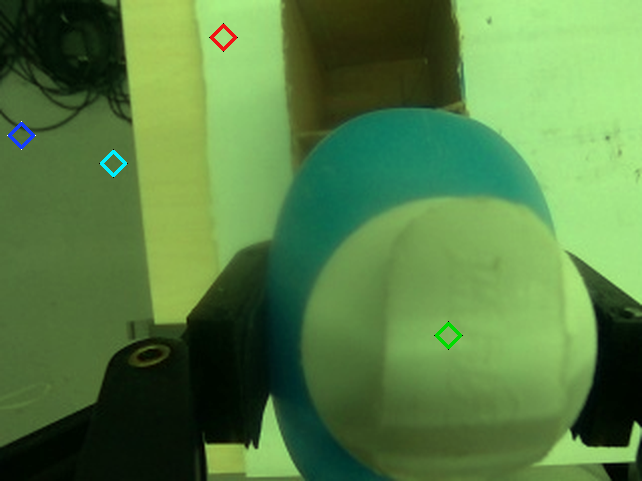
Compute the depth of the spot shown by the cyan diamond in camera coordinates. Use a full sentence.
From where the picture was taken, the spot shown by the cyan diamond is about 1.104 meters away.

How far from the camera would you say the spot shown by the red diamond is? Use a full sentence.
Looking through the camera, the spot shown by the red diamond is about 0.424 meters away.

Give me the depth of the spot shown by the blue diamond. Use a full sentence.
The distance from the camera to the spot shown by the blue diamond comes out to 1.153 meters.

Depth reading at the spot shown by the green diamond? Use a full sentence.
The range from the camera to the spot shown by the green diamond is 0.056 meters.

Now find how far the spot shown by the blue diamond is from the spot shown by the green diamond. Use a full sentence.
Going straight from the spot shown by the green diamond to the spot shown by the blue diamond covers 1.370 meters.

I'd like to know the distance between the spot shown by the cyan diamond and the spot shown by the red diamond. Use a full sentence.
The spot shown by the cyan diamond and the spot shown by the red diamond are 0.796 meters apart.

